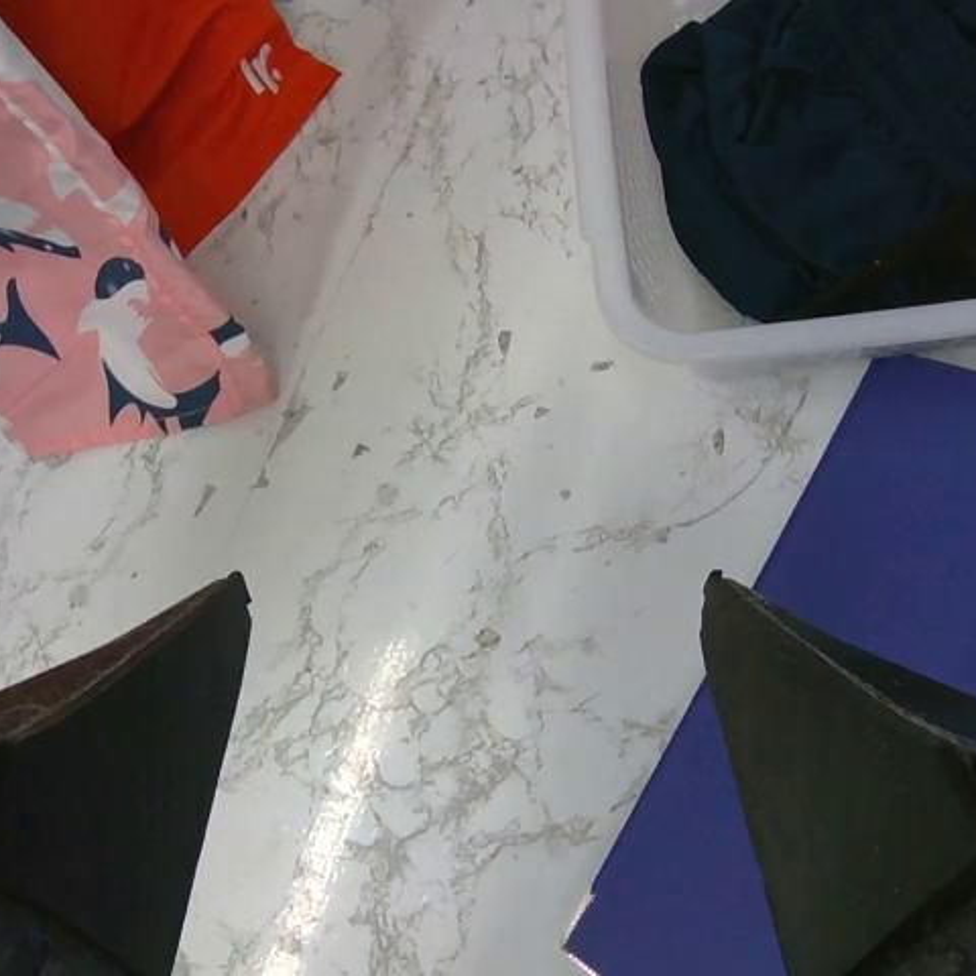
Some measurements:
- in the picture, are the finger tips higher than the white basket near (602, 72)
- No.
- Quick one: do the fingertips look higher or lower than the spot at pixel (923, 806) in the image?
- Higher.
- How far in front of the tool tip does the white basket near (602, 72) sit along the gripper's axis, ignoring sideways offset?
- About 28.9 centimetres.
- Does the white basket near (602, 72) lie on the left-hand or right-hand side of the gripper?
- Right.
